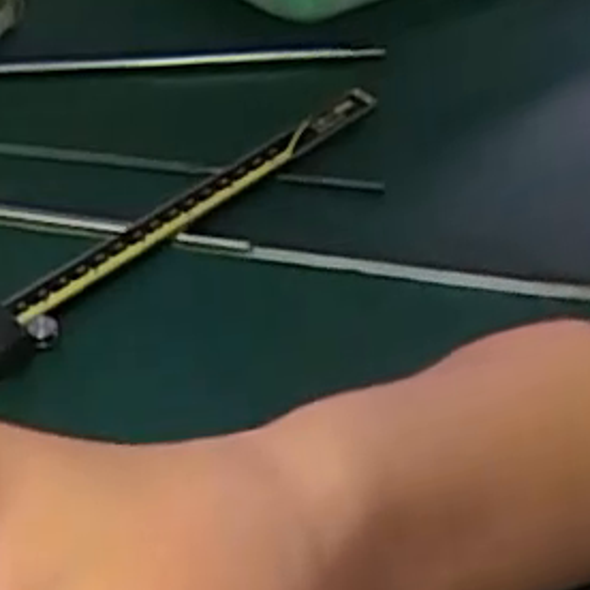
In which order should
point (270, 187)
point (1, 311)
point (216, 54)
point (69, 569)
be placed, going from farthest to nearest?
point (216, 54) → point (270, 187) → point (1, 311) → point (69, 569)

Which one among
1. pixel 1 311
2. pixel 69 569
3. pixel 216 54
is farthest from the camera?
pixel 216 54

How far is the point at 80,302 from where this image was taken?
0.492 meters

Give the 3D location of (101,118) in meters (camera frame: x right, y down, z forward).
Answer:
(-0.099, -0.091, 0.620)

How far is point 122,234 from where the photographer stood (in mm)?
514

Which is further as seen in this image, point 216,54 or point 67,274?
point 216,54

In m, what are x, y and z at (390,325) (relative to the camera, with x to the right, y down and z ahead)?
(0.039, 0.012, 0.495)

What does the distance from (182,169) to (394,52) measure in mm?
139

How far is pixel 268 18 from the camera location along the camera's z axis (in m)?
0.625

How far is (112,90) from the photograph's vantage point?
24.36 inches

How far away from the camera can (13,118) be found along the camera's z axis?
2.017 feet

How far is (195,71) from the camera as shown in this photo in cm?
61.8

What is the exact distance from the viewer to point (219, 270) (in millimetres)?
508

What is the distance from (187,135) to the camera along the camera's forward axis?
2.034 ft

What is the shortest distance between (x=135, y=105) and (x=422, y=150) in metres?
0.151

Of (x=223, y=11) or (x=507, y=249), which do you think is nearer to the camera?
(x=507, y=249)

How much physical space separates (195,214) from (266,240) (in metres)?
0.033

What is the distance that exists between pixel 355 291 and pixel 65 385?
12.3 cm

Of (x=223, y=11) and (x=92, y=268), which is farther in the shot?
(x=223, y=11)

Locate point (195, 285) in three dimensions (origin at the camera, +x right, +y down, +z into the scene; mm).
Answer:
(-41, -4, 504)

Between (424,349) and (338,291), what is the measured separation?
0.042 meters

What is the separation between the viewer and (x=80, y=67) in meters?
0.619

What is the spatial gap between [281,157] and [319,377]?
11.1 cm
